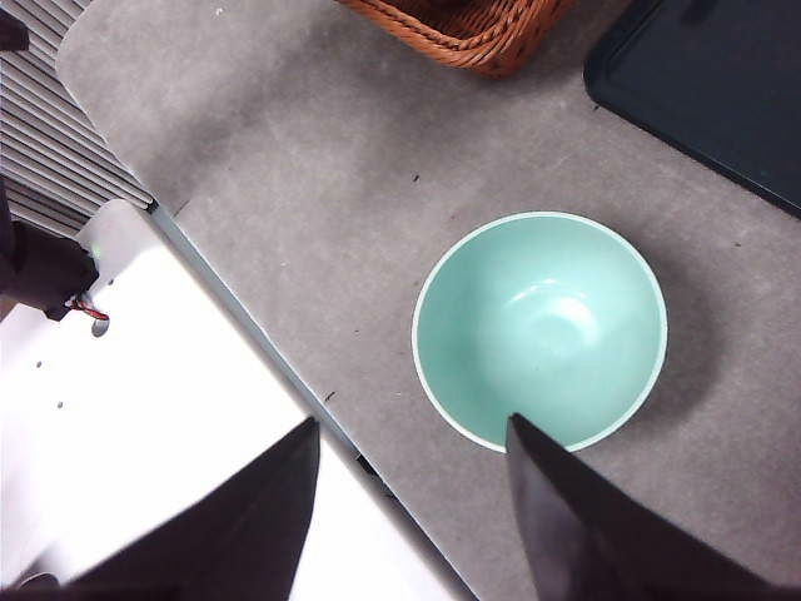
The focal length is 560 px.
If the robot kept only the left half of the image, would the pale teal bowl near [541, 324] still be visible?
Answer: No.
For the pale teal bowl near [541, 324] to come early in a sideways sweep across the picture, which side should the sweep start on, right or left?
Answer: Right.
